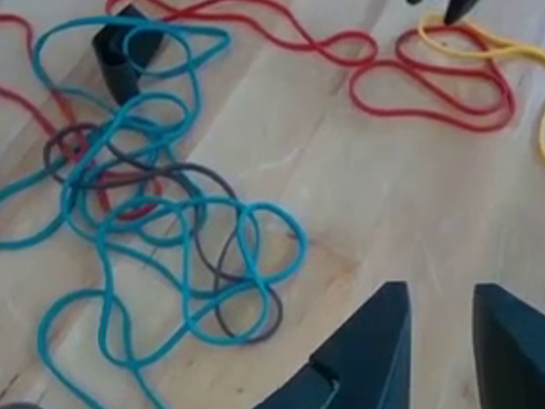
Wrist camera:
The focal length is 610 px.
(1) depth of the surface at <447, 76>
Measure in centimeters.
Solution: Estimated at 29.5 cm.
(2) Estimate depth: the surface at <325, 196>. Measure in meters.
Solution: That's 0.261 m.
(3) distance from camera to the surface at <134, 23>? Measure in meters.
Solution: Maybe 0.306 m.
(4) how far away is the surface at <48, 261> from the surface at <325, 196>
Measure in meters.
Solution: Approximately 0.110 m.
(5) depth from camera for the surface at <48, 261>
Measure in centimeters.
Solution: It's 25.6 cm away.
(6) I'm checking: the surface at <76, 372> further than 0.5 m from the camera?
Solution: no
